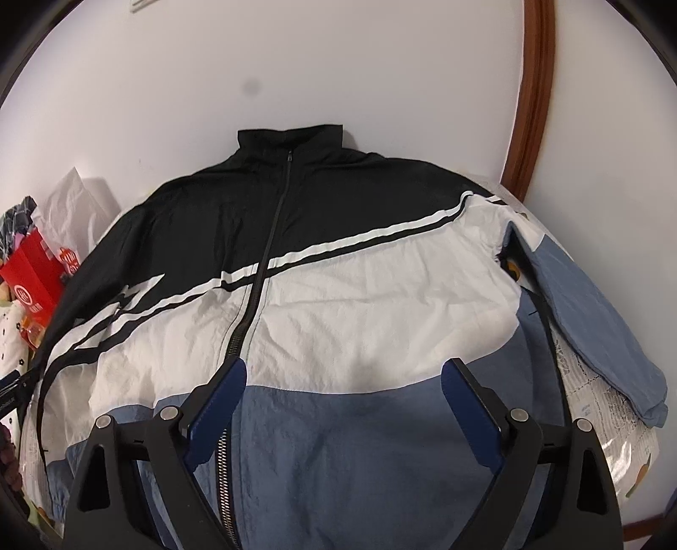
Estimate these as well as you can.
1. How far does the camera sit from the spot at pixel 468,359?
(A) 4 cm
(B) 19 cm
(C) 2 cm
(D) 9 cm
(B)
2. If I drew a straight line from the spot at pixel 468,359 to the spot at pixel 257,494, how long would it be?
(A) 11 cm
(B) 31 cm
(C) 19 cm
(C)
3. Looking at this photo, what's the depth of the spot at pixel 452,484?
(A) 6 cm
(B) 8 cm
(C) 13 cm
(C)
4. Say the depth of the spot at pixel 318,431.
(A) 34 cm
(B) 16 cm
(B)
